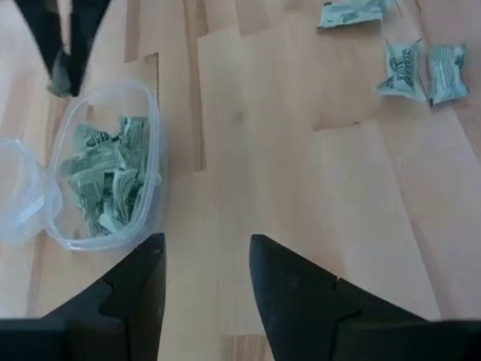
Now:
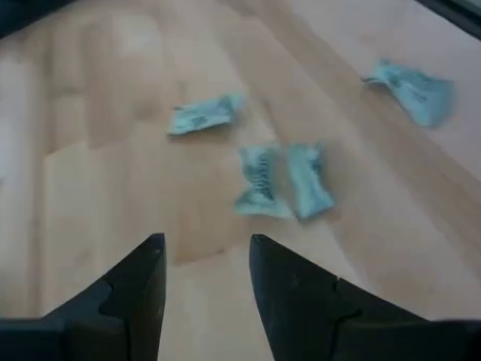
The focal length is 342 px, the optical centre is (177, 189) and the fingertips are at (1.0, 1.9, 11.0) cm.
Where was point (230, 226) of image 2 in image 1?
[368, 104]
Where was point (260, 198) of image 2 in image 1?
[401, 84]
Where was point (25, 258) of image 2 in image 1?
[189, 119]
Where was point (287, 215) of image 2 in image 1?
[423, 100]
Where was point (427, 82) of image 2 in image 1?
out of view
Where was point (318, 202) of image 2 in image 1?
[452, 92]
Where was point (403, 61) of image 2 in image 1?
out of view
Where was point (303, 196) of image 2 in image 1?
[438, 86]
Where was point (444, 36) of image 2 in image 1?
out of view
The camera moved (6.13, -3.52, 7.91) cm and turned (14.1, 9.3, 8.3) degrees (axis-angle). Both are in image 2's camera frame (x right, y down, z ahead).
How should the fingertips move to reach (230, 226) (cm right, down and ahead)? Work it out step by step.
Match in image 1: (368, 104)
Lens distortion: small
With the camera's turn undone = (368, 104) rotated by (-14.1, -9.3, -8.3) degrees = (289, 173)
Disparity in x = 289 − 230 = 59 px
Pixels from centre = 289 − 177 = 112 px
Depth = (focal length × move right − pixels from centre × move ahead) / disparity = (342 × 6.13 − 112 × 7.91) / 59 = (2096.46 − 885.92) / 59 = 1210.54 / 59 = 20.5 cm
Right of the camera = (x − centre x) × depth / focal length = (230 − 177) × 20.5 / 342 = 3.2 cm
Down from the camera = (y − centre y) × depth / focal length = (226 − 189) × 20.5 / 342 = 2.2 cm
Offset = (right, down, depth) − fingertips = (3.2, 2.2, 20.5) − (1.0, 1.9, 11.0) = (2.2, 0.3, 9.5) cm
Would the fingertips close on that exact spot? no
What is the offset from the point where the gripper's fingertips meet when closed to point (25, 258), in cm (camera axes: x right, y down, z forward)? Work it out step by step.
Match in image 1: (189, 119)
Lens distortion: small
With the camera's turn undone = (189, 119) rotated by (-14.1, -9.3, -8.3) degrees = (129, 207)
Disparity in x = 129 − 25 = 104 px
Pixels from centre = 129 − 177 = -48 px
Depth = (focal length × move right − pixels from centre × move ahead) / disparity = (342 × 6.13 − (-48) × 7.91) / 104 = (2096.46 − (-379.68)) / 104 = 2476.14 / 104 = 23.8 cm
Right of the camera = (x − centre x) × depth / focal length = (25 − 177) × 23.8 / 342 = -10.6 cm
Down from the camera = (y − centre y) × depth / focal length = (258 − 189) × 23.8 / 342 = 4.8 cm
Offset = (right, down, depth) − fingertips = (-10.6, 4.8, 23.8) − (1.0, 1.9, 11.0) = (-11.6, 2.9, 12.8) cm
Would the fingertips close on that exact spot? no
